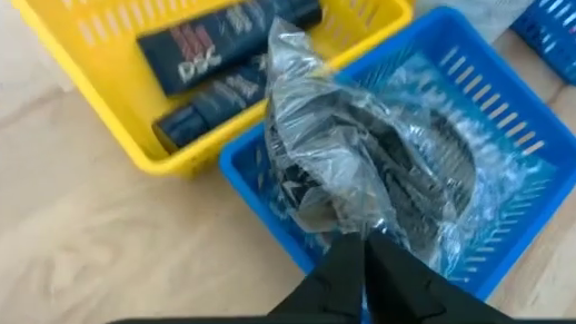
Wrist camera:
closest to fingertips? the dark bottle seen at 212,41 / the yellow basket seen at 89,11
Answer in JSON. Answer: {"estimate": "dark bottle"}
